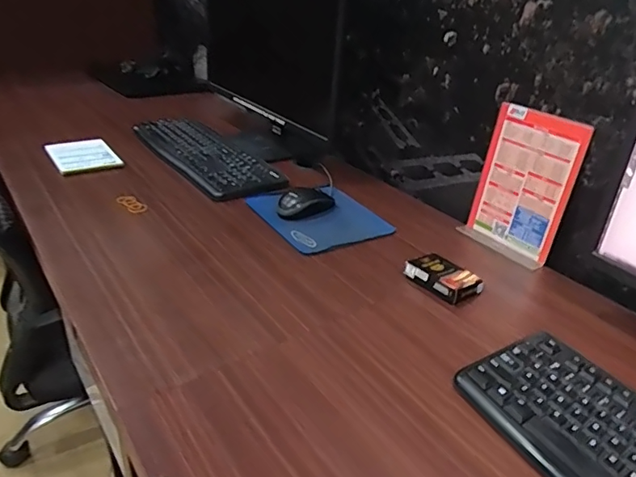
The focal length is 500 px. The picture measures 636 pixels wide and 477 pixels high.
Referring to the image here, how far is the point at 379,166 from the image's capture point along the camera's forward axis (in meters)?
1.035

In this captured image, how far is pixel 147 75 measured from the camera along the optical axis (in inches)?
63.70

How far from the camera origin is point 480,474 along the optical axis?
1.410 ft

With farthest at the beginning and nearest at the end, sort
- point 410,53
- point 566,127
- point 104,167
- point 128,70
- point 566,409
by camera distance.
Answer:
point 128,70 > point 104,167 > point 410,53 > point 566,127 > point 566,409

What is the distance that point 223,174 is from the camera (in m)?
0.935

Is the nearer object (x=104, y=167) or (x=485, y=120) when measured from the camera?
(x=485, y=120)

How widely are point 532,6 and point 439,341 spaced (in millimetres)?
491

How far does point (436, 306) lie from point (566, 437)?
224 mm

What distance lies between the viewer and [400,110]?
95.2 cm

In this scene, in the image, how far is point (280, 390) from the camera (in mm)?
508

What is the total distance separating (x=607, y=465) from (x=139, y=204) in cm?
74.3

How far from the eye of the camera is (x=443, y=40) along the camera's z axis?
0.833 meters

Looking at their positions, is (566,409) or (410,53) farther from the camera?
(410,53)

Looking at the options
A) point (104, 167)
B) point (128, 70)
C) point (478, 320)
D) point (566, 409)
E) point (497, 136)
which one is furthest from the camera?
point (128, 70)

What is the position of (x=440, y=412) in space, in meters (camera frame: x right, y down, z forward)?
(0.120, 0.171, 0.487)

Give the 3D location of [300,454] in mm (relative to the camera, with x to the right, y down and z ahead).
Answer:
(-16, 195, 457)

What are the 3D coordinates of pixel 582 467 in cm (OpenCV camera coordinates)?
(22.7, 19.6, 41.6)

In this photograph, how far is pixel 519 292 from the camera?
2.265 feet

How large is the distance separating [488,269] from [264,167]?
0.505m

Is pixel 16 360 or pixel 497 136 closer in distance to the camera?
pixel 497 136

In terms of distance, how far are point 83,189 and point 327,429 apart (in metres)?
0.722

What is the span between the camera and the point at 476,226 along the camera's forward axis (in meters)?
0.824

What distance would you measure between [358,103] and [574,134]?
485 millimetres
